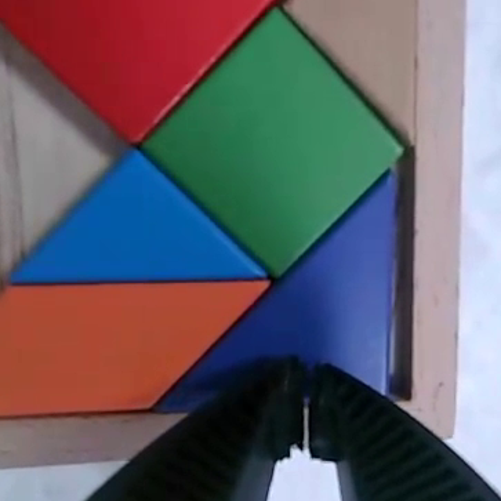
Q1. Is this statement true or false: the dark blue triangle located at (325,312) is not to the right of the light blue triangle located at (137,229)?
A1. false

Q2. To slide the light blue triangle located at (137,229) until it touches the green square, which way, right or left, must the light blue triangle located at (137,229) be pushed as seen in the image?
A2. right

